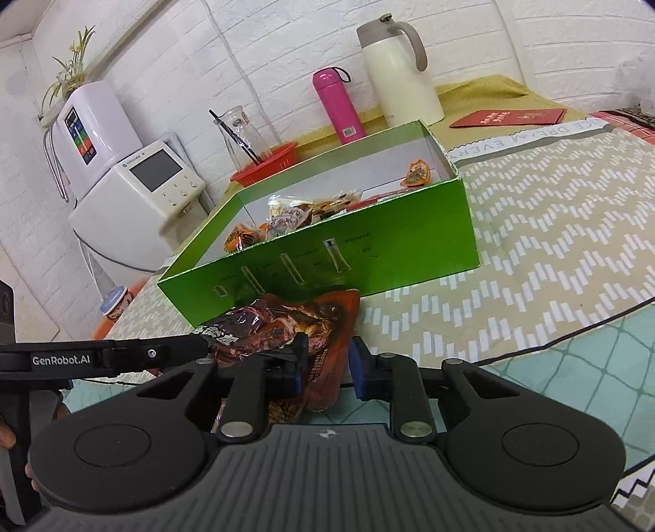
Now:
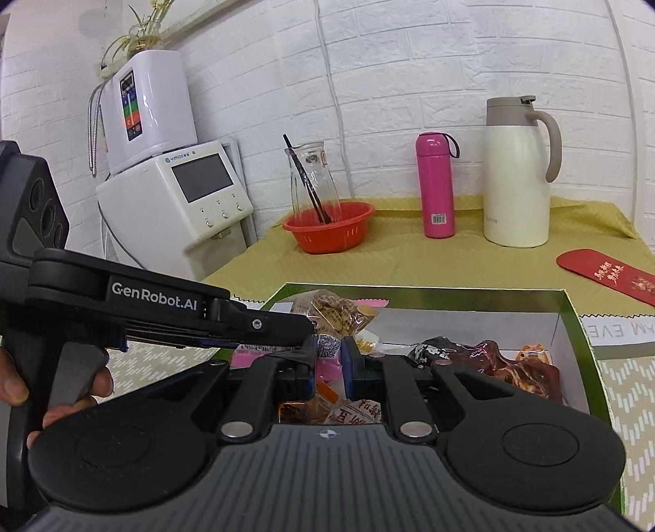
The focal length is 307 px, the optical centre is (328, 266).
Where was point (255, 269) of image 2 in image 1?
hidden
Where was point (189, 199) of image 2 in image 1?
[151, 189]
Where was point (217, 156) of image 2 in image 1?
[162, 151]
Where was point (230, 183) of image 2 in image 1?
[180, 168]
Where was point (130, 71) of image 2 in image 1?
[71, 108]
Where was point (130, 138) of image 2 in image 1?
[87, 162]
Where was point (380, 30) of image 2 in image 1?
[261, 8]
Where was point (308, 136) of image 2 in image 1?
[230, 108]
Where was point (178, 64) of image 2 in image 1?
[108, 89]
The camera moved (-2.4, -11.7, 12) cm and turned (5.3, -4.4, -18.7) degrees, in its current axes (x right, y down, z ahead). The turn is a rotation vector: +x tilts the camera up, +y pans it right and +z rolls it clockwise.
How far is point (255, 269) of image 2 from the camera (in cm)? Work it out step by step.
In image 1: hidden, so can't triangulate
Depth by eye ≈ 56.9 cm
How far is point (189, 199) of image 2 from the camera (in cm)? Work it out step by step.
In image 1: (151, 189)
Lens distortion: too large to triangulate
Depth by eye ≈ 61.8 cm
